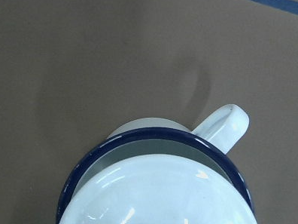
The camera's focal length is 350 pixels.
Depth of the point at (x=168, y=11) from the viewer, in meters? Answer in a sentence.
From the lens, the point at (x=168, y=11) is about 0.276 m away.
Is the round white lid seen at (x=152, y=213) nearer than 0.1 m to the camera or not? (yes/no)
No.
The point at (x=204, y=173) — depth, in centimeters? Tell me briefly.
The point at (x=204, y=173) is at a depth of 15.2 cm.
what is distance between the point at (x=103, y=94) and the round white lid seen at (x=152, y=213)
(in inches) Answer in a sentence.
The point at (x=103, y=94) and the round white lid seen at (x=152, y=213) sit about 6.0 in from each other.
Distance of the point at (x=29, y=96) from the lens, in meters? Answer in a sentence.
Seen from the camera, the point at (x=29, y=96) lies at a depth of 0.282 m.
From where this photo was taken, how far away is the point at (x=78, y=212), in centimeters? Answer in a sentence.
Seen from the camera, the point at (x=78, y=212) lies at a depth of 15.0 cm.
